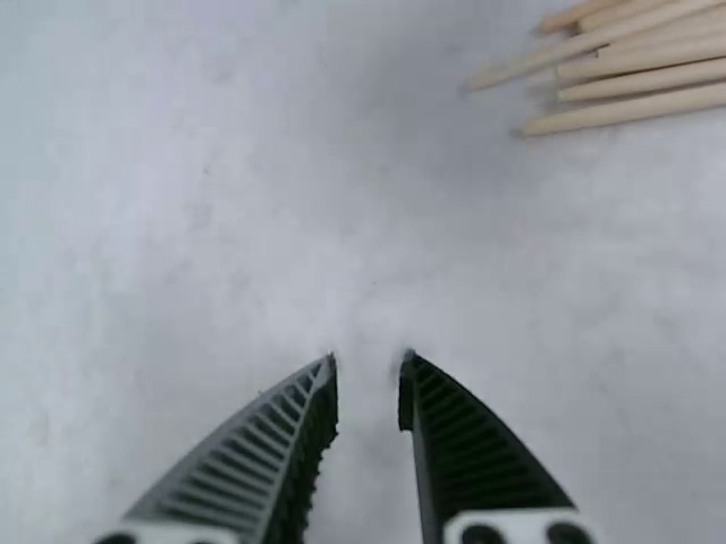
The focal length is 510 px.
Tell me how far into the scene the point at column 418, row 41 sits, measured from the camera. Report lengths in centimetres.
Roughly 16.5 cm.

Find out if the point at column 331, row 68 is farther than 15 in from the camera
No.

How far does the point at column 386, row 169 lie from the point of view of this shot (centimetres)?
Roughly 15.9 cm.

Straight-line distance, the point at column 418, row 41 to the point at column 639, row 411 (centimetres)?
Roughly 12.5 cm.

